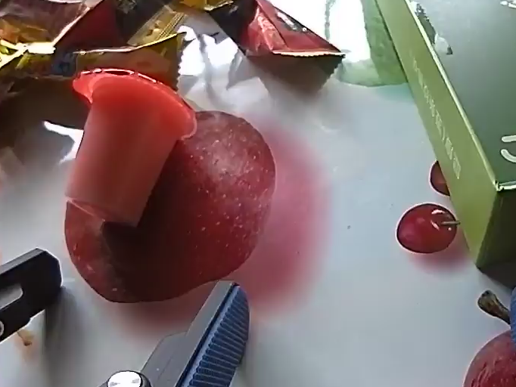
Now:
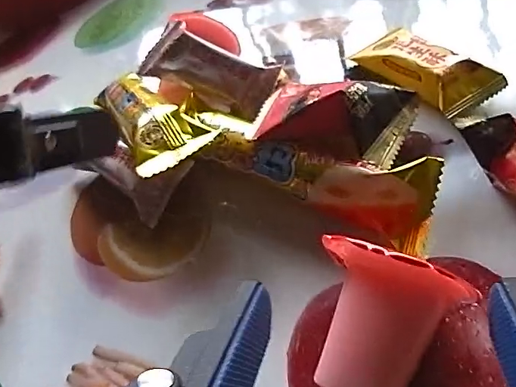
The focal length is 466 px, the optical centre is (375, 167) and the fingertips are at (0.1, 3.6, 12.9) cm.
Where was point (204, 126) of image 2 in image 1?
[18, 48]
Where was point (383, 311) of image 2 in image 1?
[108, 125]
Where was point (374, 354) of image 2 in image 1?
[99, 164]
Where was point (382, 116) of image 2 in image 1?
[145, 12]
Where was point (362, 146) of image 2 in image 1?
[126, 34]
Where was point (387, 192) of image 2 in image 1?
[143, 62]
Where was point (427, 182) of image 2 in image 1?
[176, 52]
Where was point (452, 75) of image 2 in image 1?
out of view
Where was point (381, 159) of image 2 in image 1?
[142, 41]
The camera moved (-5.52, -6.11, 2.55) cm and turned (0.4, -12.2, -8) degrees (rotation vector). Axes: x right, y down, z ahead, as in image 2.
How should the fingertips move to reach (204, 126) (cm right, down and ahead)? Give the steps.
In image 1: (18, 48)
Lens distortion: too large to triangulate
Estimated depth ≈ 17.9 cm
Right of the camera ≈ -6.9 cm
Down from the camera ≈ -1.7 cm
Offset = (right, down, depth) - fingertips = (-6.9, -1.7, 17.9) - (0.1, 3.6, 12.9) = (-7.0, -5.3, 5.0) cm
Between the fingers? no
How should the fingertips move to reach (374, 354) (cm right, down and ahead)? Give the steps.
In image 1: (99, 164)
Lens distortion: too large to triangulate
Estimated depth ≈ 11.7 cm
Right of the camera ≈ 0.0 cm
Down from the camera ≈ 5.0 cm
Offset = (right, down, depth) - fingertips = (0.0, 5.0, 11.7) - (0.1, 3.6, 12.9) = (-0.1, 1.4, -1.2) cm
Between the fingers? yes
